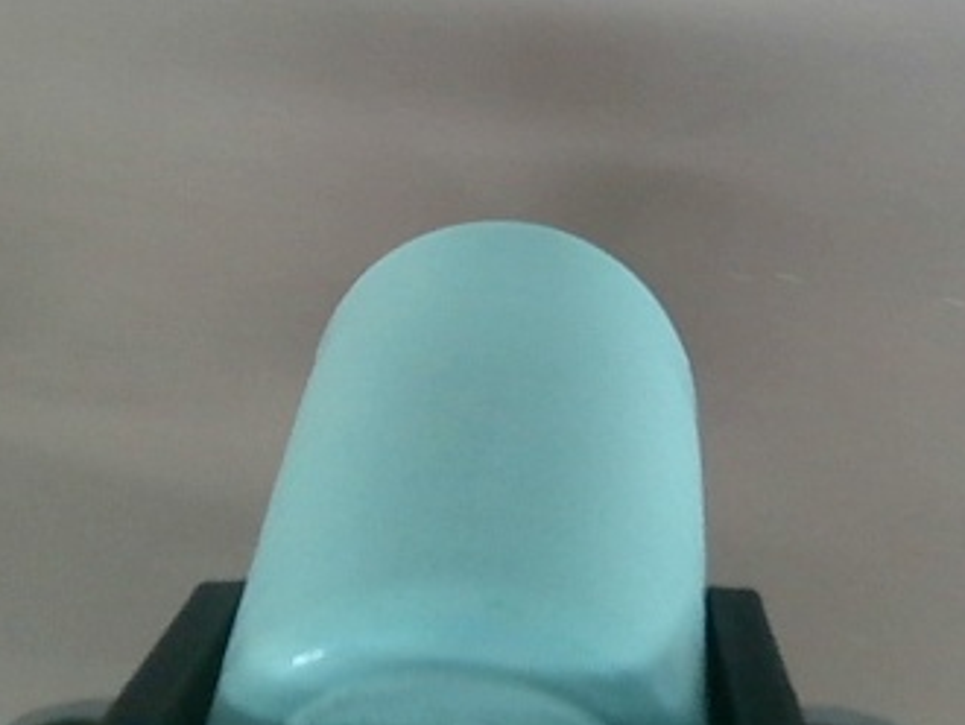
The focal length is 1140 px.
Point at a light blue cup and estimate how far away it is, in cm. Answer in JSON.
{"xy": [457, 723], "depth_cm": 11.9}
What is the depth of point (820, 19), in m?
0.369
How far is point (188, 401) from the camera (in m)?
0.412
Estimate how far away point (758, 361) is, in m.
0.402
